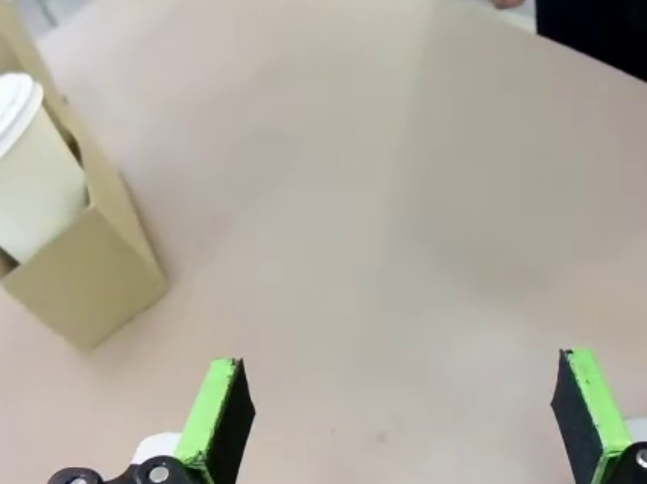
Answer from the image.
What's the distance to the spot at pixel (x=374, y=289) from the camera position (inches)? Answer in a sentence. From where the picture was taken, the spot at pixel (x=374, y=289) is about 12.8 inches away.
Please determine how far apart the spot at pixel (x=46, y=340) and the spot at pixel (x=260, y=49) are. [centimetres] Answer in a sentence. The spot at pixel (x=260, y=49) lies at a distance from the spot at pixel (x=46, y=340) of about 34.6 centimetres.
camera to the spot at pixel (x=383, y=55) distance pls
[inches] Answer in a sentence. The distance between the lens and the spot at pixel (x=383, y=55) is 18.3 inches.
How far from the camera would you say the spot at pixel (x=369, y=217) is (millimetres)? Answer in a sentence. From the viewpoint of this photo, the spot at pixel (x=369, y=217) is 358 millimetres away.
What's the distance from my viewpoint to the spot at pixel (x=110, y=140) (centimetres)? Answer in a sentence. The camera sees the spot at pixel (x=110, y=140) at a depth of 53.1 centimetres.
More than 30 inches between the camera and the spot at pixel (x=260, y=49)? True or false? false
